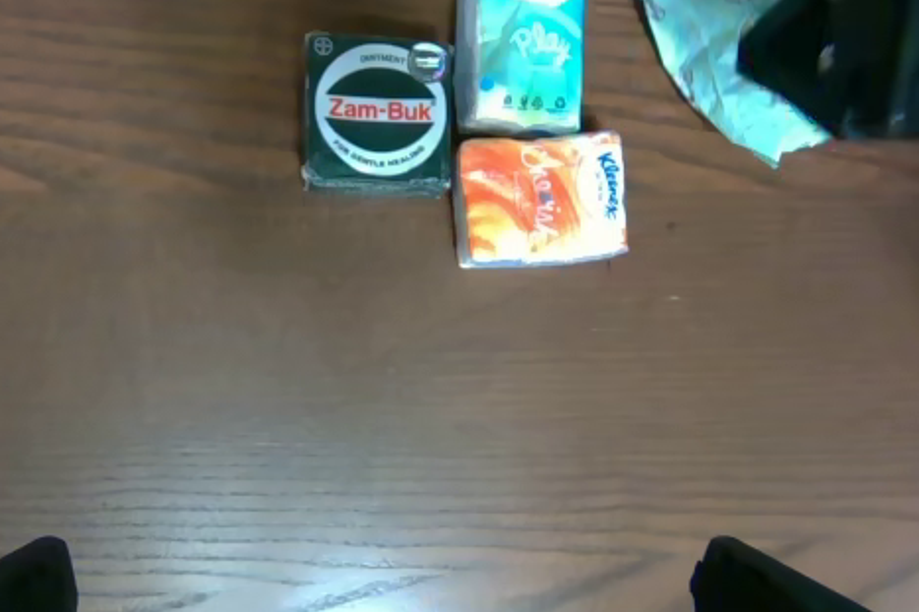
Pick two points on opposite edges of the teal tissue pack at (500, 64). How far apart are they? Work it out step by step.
Physical size ~ 5.3 cm
Edge pixels: (457, 64), (581, 64)
Size in the image = 581 - 457 = 124 px
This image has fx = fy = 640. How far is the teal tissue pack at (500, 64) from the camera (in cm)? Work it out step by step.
Depth = focal length * physical size / size in the image = 640 * 5.3 / 124 = 27.4 cm
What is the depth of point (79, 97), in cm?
27.7
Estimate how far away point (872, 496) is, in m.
0.33
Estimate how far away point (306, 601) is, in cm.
29.6
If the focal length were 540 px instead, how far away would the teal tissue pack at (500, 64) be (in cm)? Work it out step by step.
Depth = focal length * physical size / size in the image = 540 * 5.3 / 124 = 23.1 cm
